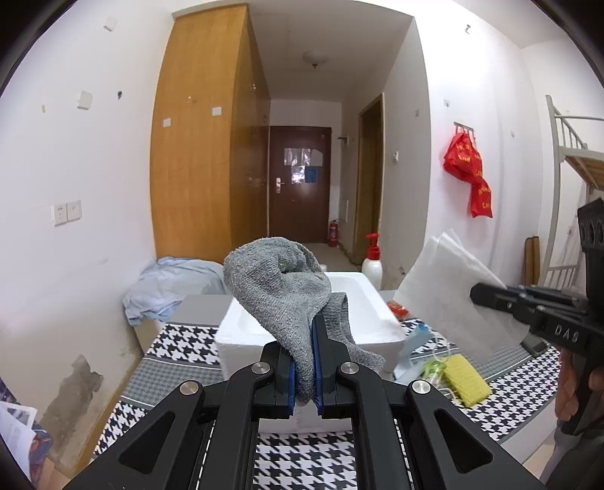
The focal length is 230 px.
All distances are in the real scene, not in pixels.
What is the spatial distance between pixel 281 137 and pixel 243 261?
13.123 ft

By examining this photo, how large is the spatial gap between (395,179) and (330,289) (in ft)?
6.440

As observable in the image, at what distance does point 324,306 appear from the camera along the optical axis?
129mm

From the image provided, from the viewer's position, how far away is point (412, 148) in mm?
1447

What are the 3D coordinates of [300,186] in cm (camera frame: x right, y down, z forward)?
(-6.0, -129.3, 379.8)

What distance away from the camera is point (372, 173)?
2685mm

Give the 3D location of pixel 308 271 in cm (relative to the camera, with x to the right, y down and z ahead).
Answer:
(0.3, 0.6, 14.7)

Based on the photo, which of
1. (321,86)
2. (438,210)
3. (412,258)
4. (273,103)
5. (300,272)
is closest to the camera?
(300,272)

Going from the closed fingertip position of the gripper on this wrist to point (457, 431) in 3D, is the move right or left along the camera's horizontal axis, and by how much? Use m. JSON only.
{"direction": "right", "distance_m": 0.047}

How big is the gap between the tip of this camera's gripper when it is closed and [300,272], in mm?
30

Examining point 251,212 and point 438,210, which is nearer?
point 438,210

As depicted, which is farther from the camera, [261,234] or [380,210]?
[261,234]

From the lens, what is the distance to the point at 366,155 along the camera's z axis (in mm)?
2611

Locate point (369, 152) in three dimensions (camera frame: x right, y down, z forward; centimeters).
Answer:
(81.7, -137.0, 259.0)

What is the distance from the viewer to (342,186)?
3.648 m

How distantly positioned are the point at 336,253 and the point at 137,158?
9.857 ft

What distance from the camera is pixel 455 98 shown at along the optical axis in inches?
42.35

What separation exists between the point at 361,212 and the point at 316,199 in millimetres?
1233

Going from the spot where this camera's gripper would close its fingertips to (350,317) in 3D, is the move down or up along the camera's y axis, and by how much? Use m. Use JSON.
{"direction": "down", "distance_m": 0.023}

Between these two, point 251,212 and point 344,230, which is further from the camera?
point 344,230

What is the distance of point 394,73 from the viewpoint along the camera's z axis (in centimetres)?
143.8

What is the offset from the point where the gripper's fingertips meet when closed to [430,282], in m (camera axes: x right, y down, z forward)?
(0.113, -0.016, 0.055)

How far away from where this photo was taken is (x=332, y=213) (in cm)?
398.4

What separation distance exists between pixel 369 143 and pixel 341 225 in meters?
1.524

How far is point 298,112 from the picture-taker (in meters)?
3.375

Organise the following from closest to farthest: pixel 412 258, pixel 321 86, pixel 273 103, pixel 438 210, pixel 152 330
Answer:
pixel 152 330 → pixel 438 210 → pixel 412 258 → pixel 321 86 → pixel 273 103

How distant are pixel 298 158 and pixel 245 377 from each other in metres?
3.988
